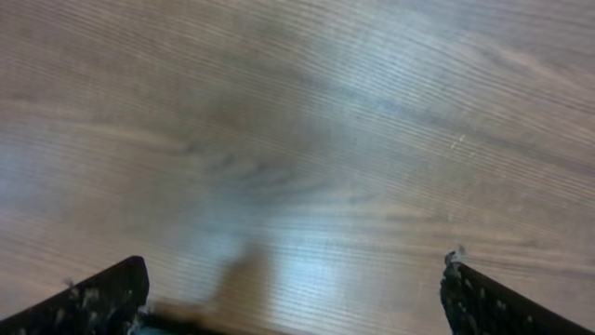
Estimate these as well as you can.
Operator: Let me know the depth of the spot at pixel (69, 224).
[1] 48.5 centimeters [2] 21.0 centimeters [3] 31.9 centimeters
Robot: [3] 31.9 centimeters
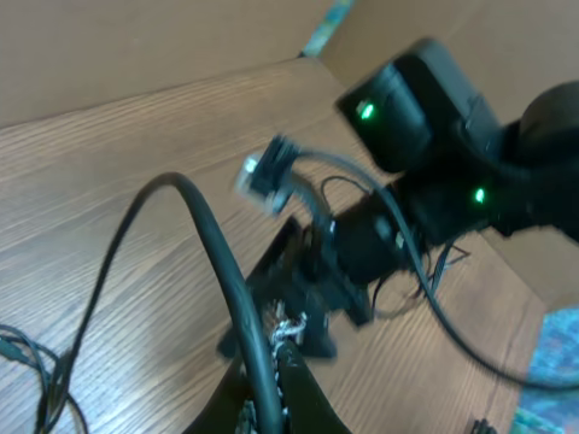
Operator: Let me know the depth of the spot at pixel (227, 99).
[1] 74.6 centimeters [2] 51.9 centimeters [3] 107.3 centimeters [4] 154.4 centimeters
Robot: [1] 74.6 centimeters
